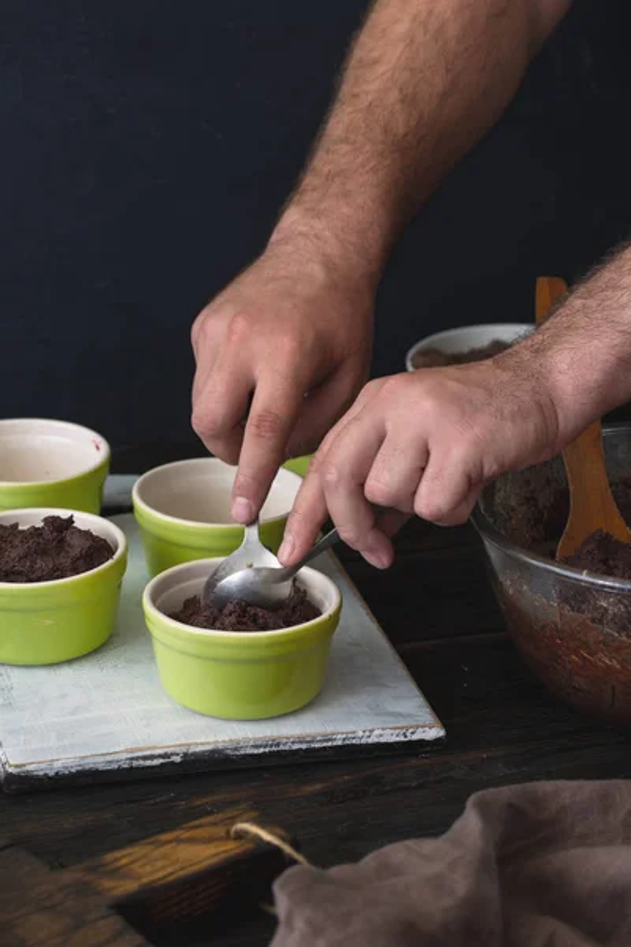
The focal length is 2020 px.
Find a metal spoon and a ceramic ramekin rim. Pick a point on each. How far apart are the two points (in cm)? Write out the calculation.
Metal spoon: pixel (257, 573), depth ≈ 100.3 cm
Ceramic ramekin rim: pixel (237, 635), depth ≈ 95.4 cm
Gap across the image ≈ 2.8 cm
Depth gap = 100.3 - 95.4 = 4.9 cm
Total distance = √(gap across the image² + depth gap²) = √(2.8² + 4.9²) = 5.6 cm
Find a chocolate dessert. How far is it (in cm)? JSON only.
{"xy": [248, 614], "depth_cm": 98.3}
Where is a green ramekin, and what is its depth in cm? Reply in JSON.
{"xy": [238, 652], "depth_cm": 95.7}
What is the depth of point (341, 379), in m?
1.06
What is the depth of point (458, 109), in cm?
119.4
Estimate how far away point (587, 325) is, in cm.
93.0
